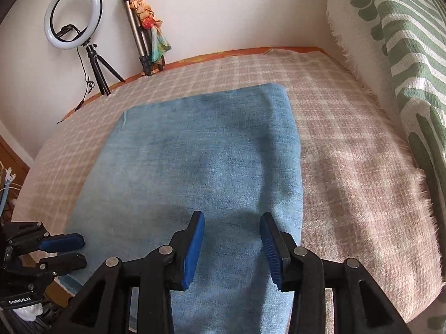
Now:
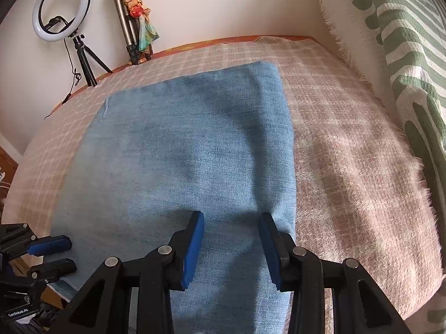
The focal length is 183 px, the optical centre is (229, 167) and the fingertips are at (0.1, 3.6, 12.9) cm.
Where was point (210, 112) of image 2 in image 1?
[224, 126]
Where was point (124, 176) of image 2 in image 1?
[143, 183]
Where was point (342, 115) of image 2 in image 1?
[348, 129]
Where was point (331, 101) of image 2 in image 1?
[337, 115]
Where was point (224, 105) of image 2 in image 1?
[237, 120]
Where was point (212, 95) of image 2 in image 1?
[227, 111]
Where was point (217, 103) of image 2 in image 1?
[231, 118]
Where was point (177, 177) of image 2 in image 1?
[192, 184]
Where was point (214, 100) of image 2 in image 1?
[228, 115]
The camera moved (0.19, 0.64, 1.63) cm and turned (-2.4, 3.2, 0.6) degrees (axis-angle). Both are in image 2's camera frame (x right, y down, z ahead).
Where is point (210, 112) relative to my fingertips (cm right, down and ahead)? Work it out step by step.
Match in image 1: (224, 126)
Lens distortion: too large to triangulate
Depth by eye ~ 14.6 cm
Right of the camera ~ -1.6 cm
Down from the camera ~ -4.6 cm
Offset = (right, down, depth) - fingertips = (-1.6, -4.6, 14.6) - (0.1, 3.6, 12.9) = (-1.7, -8.2, 1.7) cm
Would the fingertips close on that exact spot? no
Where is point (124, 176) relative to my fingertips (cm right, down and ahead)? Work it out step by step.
Match in image 1: (143, 183)
Lens distortion: too large to triangulate
Depth by eye ~ 14.1 cm
Right of the camera ~ -9.1 cm
Down from the camera ~ 0.7 cm
Offset = (right, down, depth) - fingertips = (-9.1, 0.7, 14.1) - (0.1, 3.6, 12.9) = (-9.2, -2.9, 1.2) cm
Would the fingertips close on that exact spot? no
